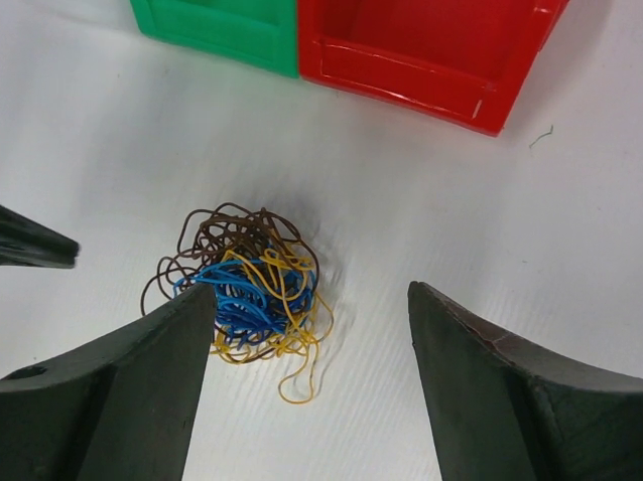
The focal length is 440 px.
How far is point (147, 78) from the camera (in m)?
0.33
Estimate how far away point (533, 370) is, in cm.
7.4
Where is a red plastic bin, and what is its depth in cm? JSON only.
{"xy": [441, 50], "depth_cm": 26.3}
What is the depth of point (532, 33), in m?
0.19
